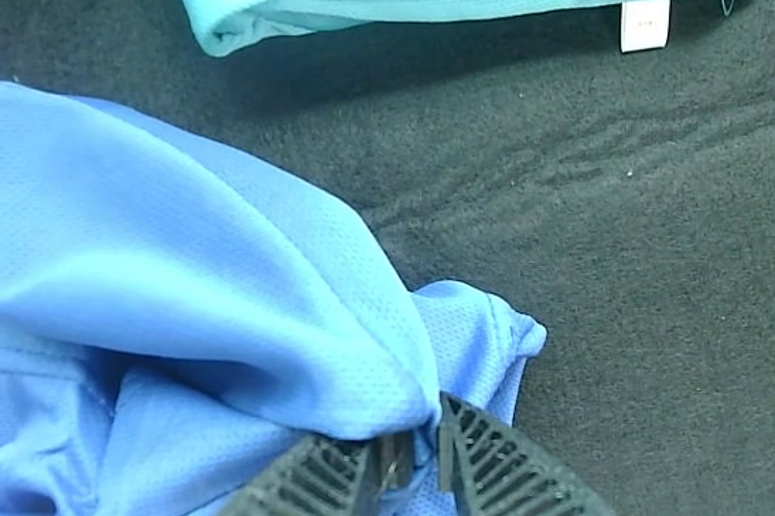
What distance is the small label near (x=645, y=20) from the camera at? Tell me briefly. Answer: The z-distance from the camera to the small label near (x=645, y=20) is 0.190 metres.
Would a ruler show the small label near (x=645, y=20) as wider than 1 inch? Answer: No.
